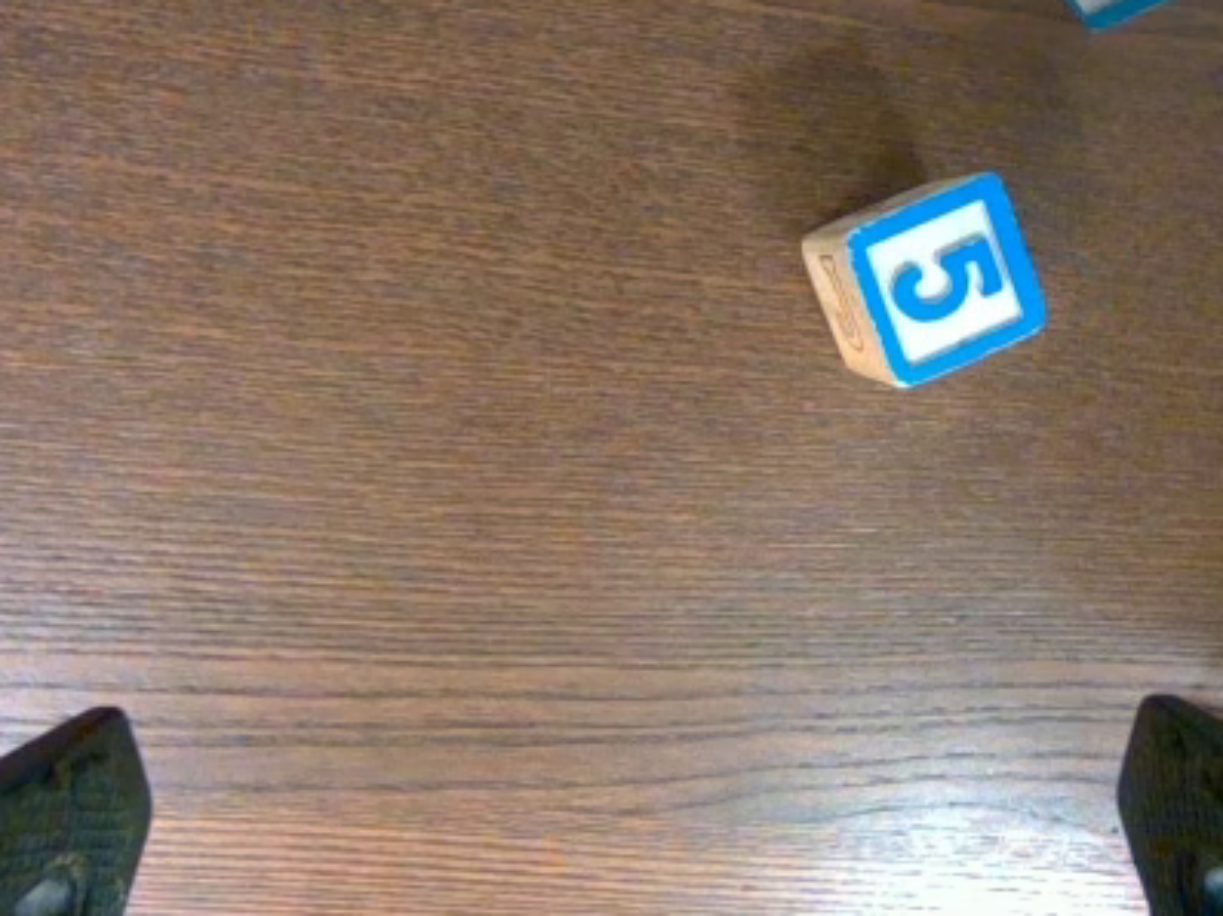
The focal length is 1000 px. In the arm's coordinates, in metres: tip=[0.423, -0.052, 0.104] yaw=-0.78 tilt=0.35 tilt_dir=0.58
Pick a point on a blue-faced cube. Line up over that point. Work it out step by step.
Blue-faced cube: at (923, 275)
Where the gripper would land: (594, 508)
Offset right in the picture ≈ 0.056 m
Offset up in the picture ≈ 0.047 m
Picture right, in the arm's axes = (cos(yaw), sin(yaw)) = (cos(-0.78), sin(-0.78)) = (0.711, -0.703)
Picture up, in the arm's axes = (-sin(yaw), cos(yaw)) = (0.703, 0.711)
Move = offset right · picture right + offset up · picture up = 0.056 · (0.711, -0.703) + 0.047 · (0.703, 0.711) = (0.073, -0.006) m
Target = tip + move = (0.423, -0.052) + (0.073, -0.006) = (0.496, -0.058) m
Distance to move = √(0.073² + (-0.006)²) = 0.073 m
Lined up before the move (within 0.02 m)? 0.073 ≥ 0.02, so no
